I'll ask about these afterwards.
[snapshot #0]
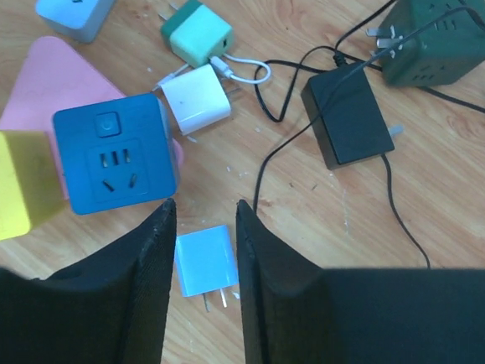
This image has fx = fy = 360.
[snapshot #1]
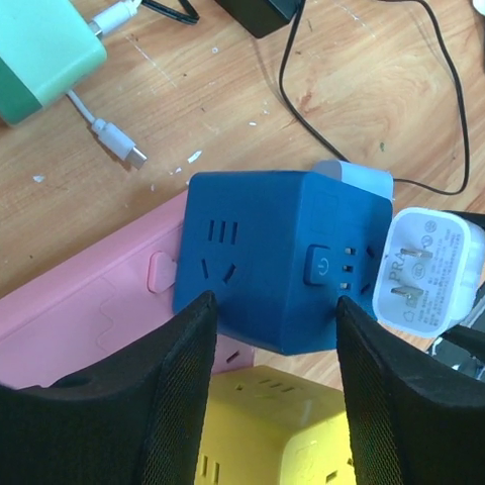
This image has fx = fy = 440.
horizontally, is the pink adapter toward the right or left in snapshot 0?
left
